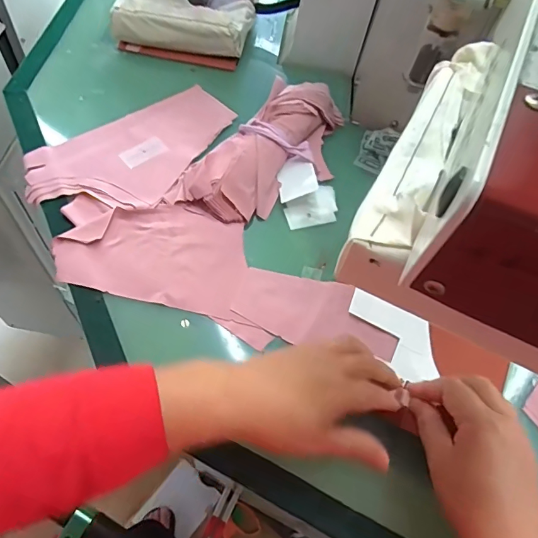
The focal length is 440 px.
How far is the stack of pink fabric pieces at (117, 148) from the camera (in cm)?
47.8
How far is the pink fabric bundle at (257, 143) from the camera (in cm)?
45.6
